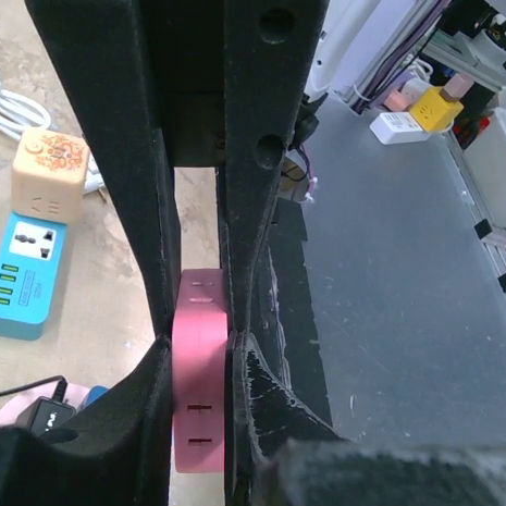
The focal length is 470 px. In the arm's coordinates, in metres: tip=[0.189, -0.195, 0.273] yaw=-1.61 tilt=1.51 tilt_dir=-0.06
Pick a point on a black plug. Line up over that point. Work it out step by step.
Black plug: pixel (49, 412)
Where the gripper would land: (79, 500)
Gap right in the picture ≈ -0.037 m
Gap up in the picture ≈ 0.033 m
Picture right, in the arm's axes = (cos(yaw), sin(yaw)) = (cos(-1.61), sin(-1.61)) = (-0.039, -0.999)
Picture up, in the arm's axes = (-sin(yaw), cos(yaw)) = (0.999, -0.039)
Move = gap right × picture right + gap up × picture up = -0.037 × (-0.039, -0.999) + 0.033 × (0.999, -0.039) = (0.034, 0.036) m
New position = tip + move = (0.189, -0.195) + (0.034, 0.036) = (0.223, -0.159) m
Length of the move = √(0.034² + 0.036²) = 0.050 m
Lined up to begin with (within 0.02 m)? 0.050 ≥ 0.02, so no
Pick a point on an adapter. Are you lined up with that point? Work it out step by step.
Adapter: pixel (24, 274)
Where the gripper would land: (79, 500)
Gap right in the picture ≈ -0.081 m
Gap up in the picture ≈ 0.157 m
Picture right, in the arm's axes = (cos(yaw), sin(yaw)) = (cos(-1.61), sin(-1.61)) = (-0.039, -0.999)
Picture up, in the arm's axes = (-sin(yaw), cos(yaw)) = (0.999, -0.039)
Move = gap right × picture right + gap up × picture up = -0.081 × (-0.039, -0.999) + 0.157 × (0.999, -0.039) = (0.160, 0.075) m
New position = tip + move = (0.189, -0.195) + (0.160, 0.075) = (0.349, -0.120) m
Length of the move = √(0.160² + 0.075²) = 0.177 m
Lined up (within 0.02 m)? 0.177 ≥ 0.02, so no
